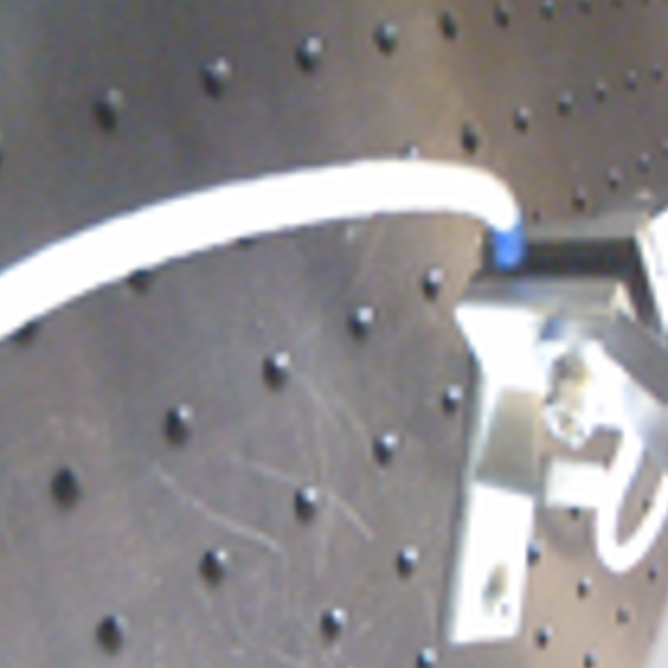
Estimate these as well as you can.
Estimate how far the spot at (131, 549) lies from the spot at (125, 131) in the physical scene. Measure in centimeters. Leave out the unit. 6.2
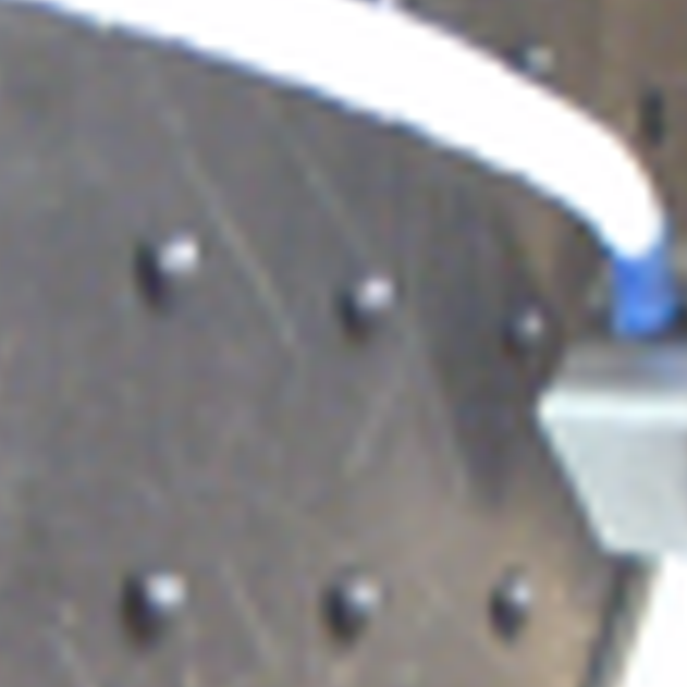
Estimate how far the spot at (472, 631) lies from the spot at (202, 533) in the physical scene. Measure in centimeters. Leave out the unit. 3.8
